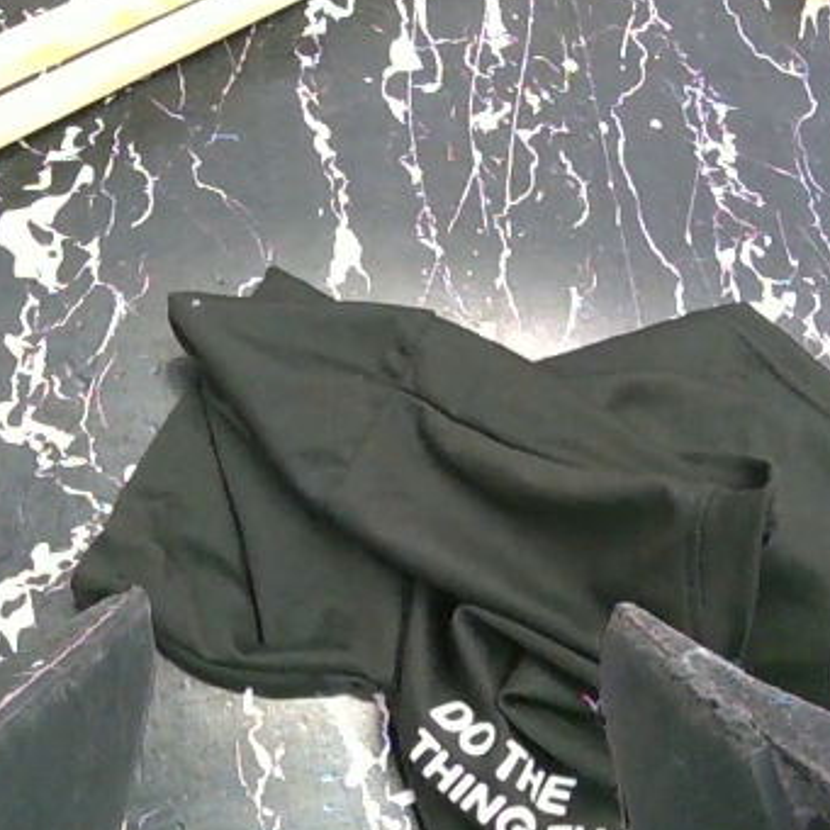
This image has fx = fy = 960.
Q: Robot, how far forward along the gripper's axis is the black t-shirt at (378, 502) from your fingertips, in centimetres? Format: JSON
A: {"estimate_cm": 13.3}
